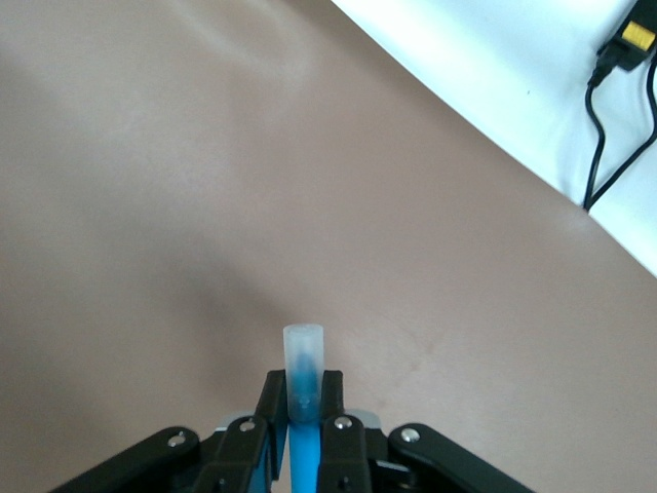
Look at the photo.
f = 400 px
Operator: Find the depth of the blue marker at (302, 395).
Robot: Its depth is about 14.7 cm.
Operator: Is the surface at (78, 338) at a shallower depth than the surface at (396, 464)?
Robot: no
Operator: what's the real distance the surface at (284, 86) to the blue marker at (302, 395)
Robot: roughly 37.0 cm
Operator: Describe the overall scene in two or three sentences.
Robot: A black gripper at the bottom of the view holds a blue, pen-like object with a translucent frosted cap in front of a smooth beige-brown surface. Beyond the edge of that surface, at the upper right, is a bright whitish area with a black device and dark cables.
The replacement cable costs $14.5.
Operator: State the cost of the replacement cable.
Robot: $14.5
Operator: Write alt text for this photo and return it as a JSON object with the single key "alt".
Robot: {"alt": "Black robot gripper holding a blue pen-like object with a frosted cap against a smooth beige surface, with black cables at the upper right"}
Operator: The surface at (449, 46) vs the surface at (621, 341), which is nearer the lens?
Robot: The surface at (621, 341), by the look of it.
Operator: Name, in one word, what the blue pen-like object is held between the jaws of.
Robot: Gripper
